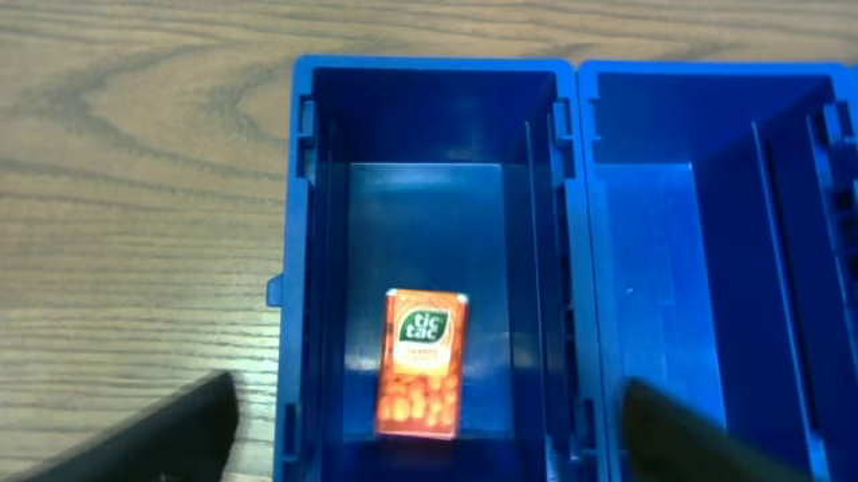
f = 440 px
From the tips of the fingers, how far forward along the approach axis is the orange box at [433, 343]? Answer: 2.7 inches
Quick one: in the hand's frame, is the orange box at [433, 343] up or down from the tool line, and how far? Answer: down: 1.6 inches
